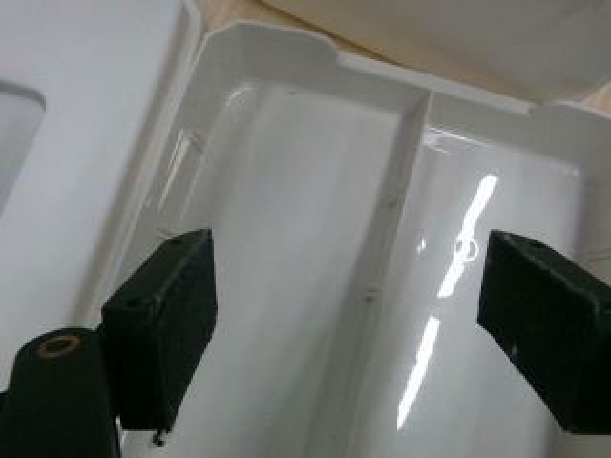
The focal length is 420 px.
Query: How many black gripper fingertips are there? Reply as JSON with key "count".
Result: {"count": 2}
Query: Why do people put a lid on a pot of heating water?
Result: A lid traps heat and steam, so the water boils sooner.
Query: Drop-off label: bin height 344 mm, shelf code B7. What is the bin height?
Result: The bin height is 344 mm.
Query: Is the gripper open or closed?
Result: The gripper is open.
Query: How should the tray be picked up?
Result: Grip it firmly by its rim and keep it level as you lift.
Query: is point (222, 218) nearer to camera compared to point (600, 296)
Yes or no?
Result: No
